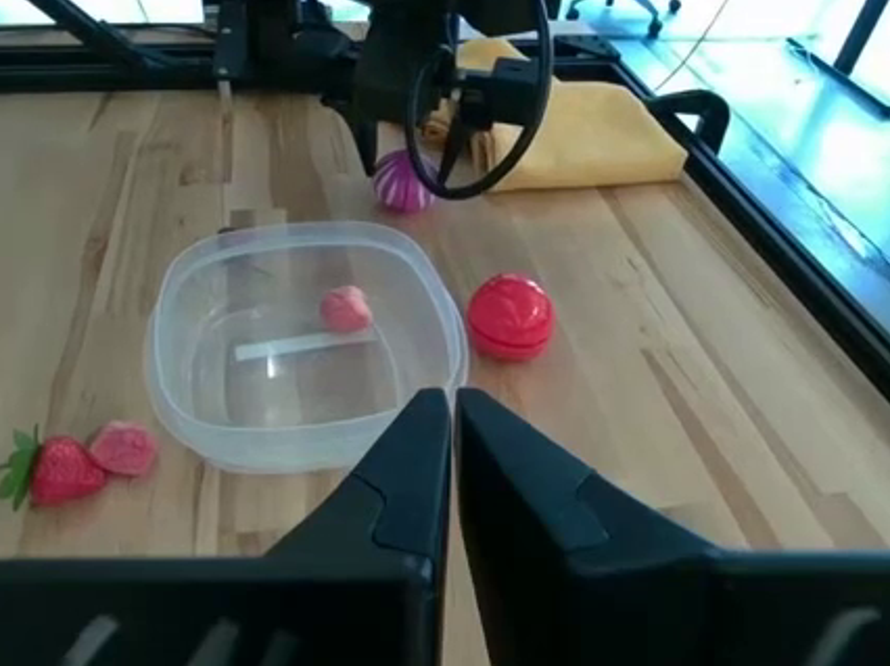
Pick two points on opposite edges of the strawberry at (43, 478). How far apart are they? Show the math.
Real size ~ 3.2 cm
Endpoints: (39, 441), (46, 503)
Size in the image = sqrt((46 - 39)**2 + (503 - 441)**2) = 62 px
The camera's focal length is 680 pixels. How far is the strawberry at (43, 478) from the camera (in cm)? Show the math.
Depth = focal length * real size / size in the image = 680 * 3.2 / 62 = 35.1 cm
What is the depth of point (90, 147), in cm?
60.3
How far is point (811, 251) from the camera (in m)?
0.51
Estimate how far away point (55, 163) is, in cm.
57.9
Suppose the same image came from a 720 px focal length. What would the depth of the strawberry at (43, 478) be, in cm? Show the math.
Depth = focal length * real size / size in the image = 720 * 3.2 / 62 = 37.2 cm
